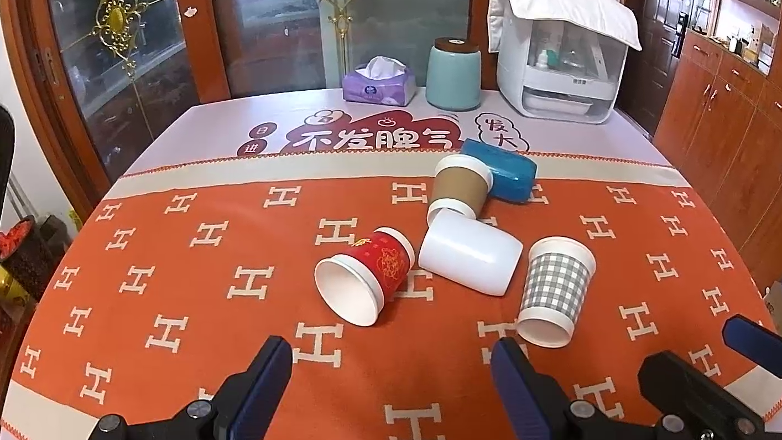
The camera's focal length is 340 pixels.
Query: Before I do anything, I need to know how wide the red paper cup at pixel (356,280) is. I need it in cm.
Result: 5.9
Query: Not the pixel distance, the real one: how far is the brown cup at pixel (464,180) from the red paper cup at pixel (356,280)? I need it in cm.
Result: 17.8
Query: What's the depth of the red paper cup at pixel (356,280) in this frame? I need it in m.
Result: 0.303
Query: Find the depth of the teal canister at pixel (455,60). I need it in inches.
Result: 22.7
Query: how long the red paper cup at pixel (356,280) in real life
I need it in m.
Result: 0.098
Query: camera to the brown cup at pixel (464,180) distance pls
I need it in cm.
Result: 38.5
